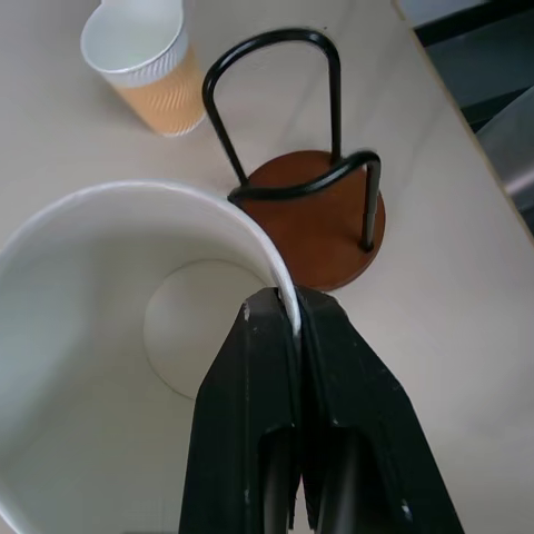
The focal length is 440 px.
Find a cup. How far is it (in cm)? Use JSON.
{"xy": [135, 39], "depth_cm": 30.4}
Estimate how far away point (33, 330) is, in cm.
11.1
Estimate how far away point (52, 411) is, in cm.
11.2
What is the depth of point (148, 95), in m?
0.299
